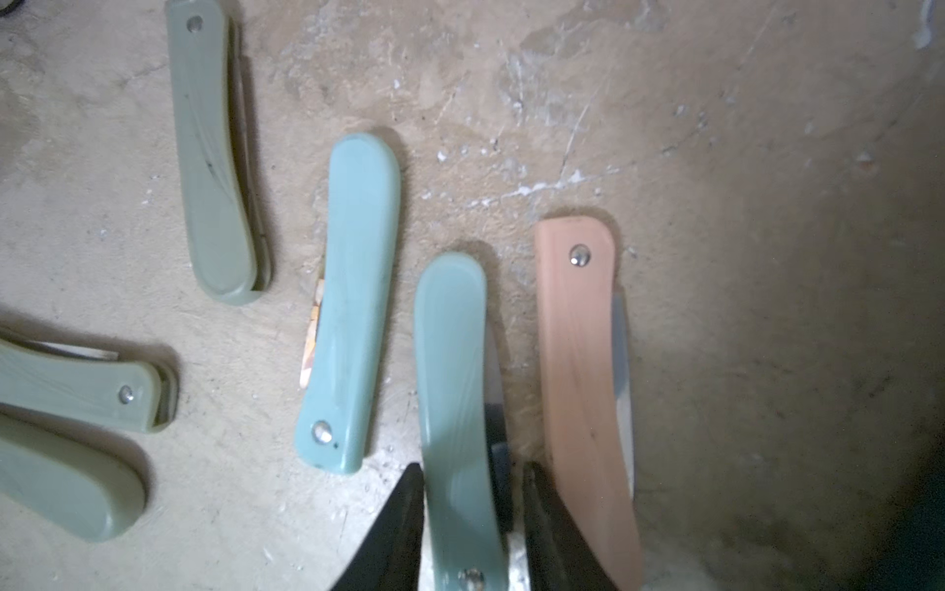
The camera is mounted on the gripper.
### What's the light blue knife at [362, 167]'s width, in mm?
20mm

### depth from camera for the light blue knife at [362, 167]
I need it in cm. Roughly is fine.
10cm

